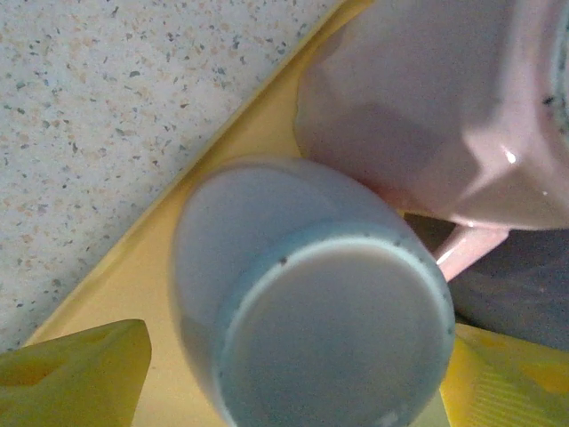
Looking at the yellow tray @ column 133, row 283 and the pale blue-grey mug @ column 310, row 310, the one further back is the yellow tray.
The yellow tray @ column 133, row 283 and the pale blue-grey mug @ column 310, row 310 are 11.9 cm apart.
Relative to the camera, the pink mug @ column 427, row 107 sits at a depth of 7.5 cm.
Between the spot at column 336, row 85 and the spot at column 98, row 176, the one that comes first in depth is the spot at column 336, row 85.
The camera sees the spot at column 534, row 284 at a depth of 11.3 cm.
